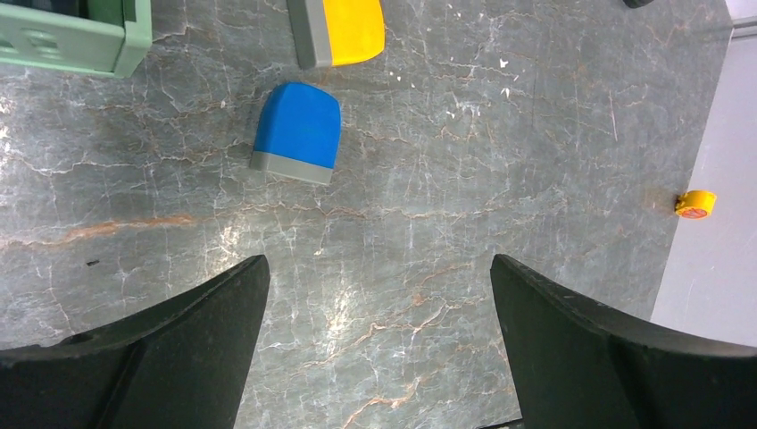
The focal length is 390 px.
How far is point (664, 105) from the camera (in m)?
0.572
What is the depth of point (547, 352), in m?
0.099
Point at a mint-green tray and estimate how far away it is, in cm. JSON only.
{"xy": [29, 48], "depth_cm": 13.1}
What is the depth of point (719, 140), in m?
0.717
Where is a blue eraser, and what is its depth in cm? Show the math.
Location: (301, 116)
Edges: (289, 176), (310, 86)
Size in the image = sqrt((310 - 289)^2 + (176 - 86)^2) = 92 px
Physical size ≈ 5.1 cm
Distance from the camera = focal length * physical size / size in the image = 390 * 5.1 / 92 = 21.6 cm
